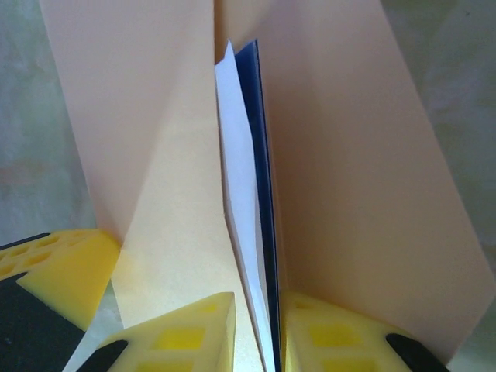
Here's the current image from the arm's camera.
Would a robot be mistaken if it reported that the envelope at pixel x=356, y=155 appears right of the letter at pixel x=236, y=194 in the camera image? no
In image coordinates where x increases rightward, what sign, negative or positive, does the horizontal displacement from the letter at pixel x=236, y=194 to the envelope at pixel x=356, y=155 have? positive
